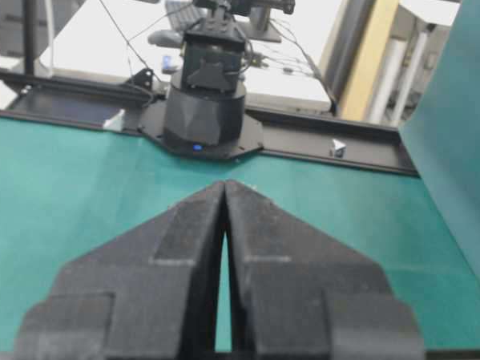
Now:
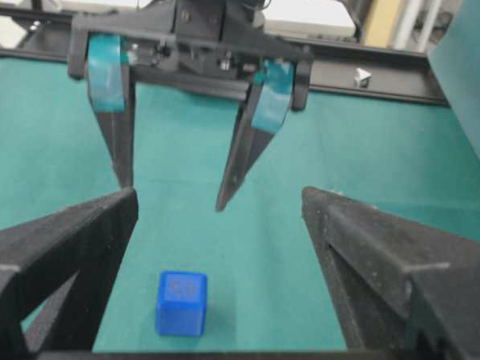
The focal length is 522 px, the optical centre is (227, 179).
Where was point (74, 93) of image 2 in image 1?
[60, 153]
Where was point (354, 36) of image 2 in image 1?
[330, 111]
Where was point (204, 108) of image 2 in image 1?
[186, 171]
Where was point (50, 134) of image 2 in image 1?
[36, 191]
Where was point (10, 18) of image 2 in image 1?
[1, 81]
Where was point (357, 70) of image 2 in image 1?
[333, 141]
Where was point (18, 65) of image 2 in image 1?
[8, 125]
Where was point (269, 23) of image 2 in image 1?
[251, 96]
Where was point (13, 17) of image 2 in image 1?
[5, 80]
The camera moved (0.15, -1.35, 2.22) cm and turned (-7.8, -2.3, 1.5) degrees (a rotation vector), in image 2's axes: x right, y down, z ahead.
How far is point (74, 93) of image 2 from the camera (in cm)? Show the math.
Same point in image 1: (60, 153)
Lens distortion: small
Corrected for the turn = (60, 153) rotated by (7.8, 2.3, -1.5) degrees = (79, 86)
Disparity in y = 86 - 93 = -7 px, too small to triangulate
Depth ~ 70.0 cm
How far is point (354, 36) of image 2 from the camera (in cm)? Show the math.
Same point in image 1: (330, 111)
Lens distortion: small
Corrected for the turn = (330, 111) rotated by (7.8, 2.3, -1.5) degrees = (352, 33)
Disparity in y = 33 - 36 = -3 px, too small to triangulate
Depth ~ 109.1 cm
